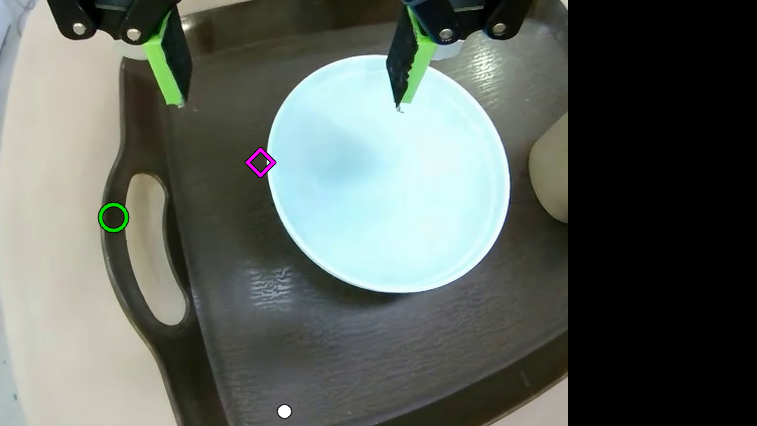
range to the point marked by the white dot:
17 cm
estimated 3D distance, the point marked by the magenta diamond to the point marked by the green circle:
9 cm
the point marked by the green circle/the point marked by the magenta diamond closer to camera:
The point marked by the green circle
